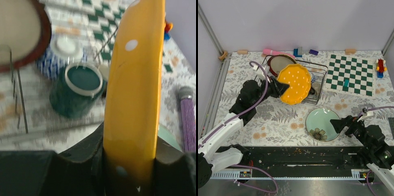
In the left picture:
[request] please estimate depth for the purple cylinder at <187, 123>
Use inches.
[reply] 19.6 in.
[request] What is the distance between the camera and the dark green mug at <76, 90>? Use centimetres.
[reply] 30.0 cm.
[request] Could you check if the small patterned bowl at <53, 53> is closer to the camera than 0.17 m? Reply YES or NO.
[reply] NO.
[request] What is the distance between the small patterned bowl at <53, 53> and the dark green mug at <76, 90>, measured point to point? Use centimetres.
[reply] 11.6 cm.
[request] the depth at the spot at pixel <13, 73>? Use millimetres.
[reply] 391 mm.
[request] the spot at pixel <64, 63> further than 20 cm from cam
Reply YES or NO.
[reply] YES.
